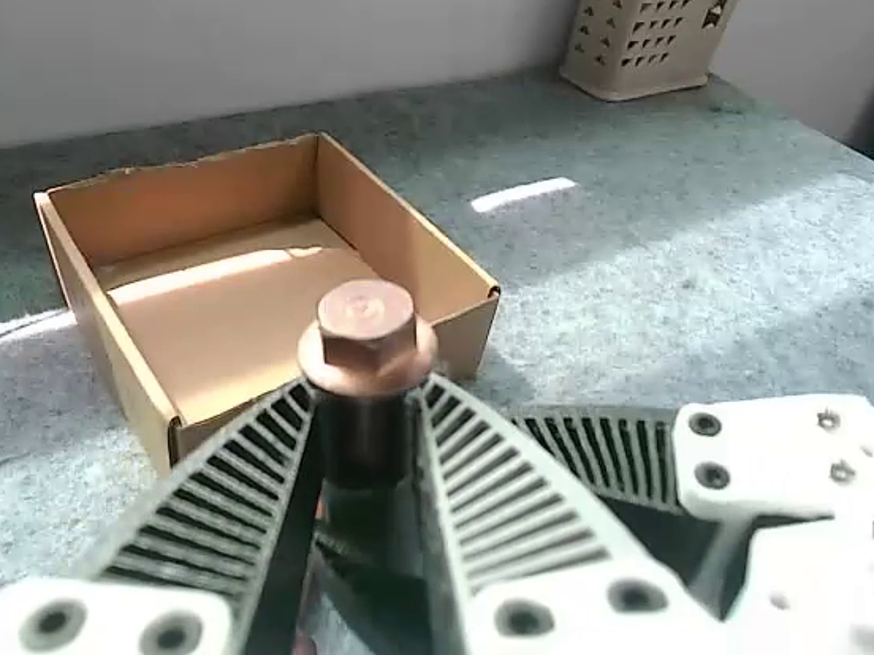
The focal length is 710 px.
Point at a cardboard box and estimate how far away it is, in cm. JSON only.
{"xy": [195, 268], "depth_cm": 36.9}
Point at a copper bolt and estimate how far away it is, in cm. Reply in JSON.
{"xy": [368, 347], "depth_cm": 9.7}
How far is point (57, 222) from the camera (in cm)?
30.5
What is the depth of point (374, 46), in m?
0.544
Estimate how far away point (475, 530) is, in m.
0.084
